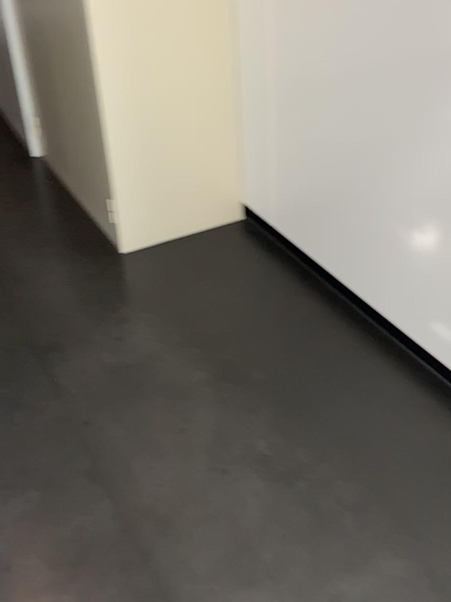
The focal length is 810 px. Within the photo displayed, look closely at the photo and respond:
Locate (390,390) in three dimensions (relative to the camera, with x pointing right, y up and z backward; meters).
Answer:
(0.45, -0.25, -2.21)

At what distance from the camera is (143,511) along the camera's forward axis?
190 cm

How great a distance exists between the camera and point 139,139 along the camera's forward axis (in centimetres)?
272

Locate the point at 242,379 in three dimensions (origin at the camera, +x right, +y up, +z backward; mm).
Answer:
(48, -219, -2281)

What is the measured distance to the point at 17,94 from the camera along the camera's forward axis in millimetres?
3610

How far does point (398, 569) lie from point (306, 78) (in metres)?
1.40

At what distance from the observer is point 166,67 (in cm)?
264

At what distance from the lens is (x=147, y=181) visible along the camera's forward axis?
2812 mm

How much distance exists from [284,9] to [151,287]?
98 centimetres

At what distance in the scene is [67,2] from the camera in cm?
256

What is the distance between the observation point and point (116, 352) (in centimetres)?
241

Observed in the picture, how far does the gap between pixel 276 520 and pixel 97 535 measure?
1.33ft

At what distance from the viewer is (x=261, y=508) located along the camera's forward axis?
1885 mm

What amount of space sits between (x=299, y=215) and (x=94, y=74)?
0.80 meters

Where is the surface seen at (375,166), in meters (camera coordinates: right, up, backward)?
(0.41, 0.37, -2.19)

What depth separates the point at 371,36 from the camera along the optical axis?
2037 millimetres

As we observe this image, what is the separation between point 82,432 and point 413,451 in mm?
850
